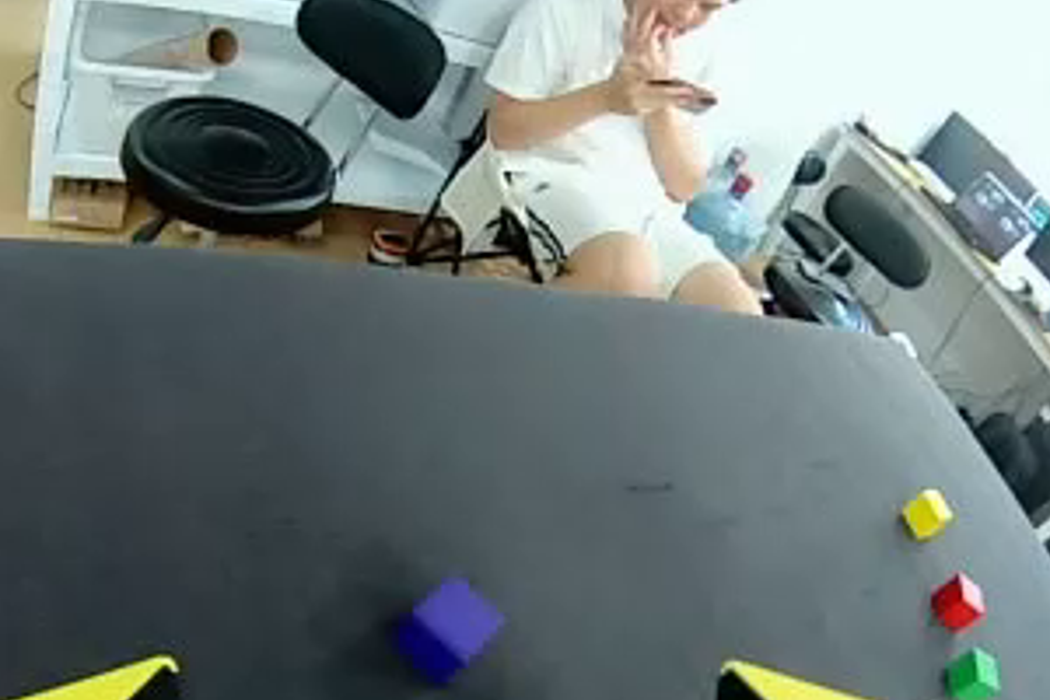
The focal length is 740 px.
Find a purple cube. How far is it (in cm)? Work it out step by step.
Pixel: (449, 631)
Edges: (413, 662), (480, 595)
Size in the image = √((480 − 413)² + (662 − 595)²) = 95 px
Real size ≈ 4.0 cm
Depth = focal length × real size ÷ size in the image = 740 × 4.0 ÷ 95 = 31.2 cm
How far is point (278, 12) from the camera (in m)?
1.248
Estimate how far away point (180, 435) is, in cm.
33.1
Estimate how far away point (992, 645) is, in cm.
48.7
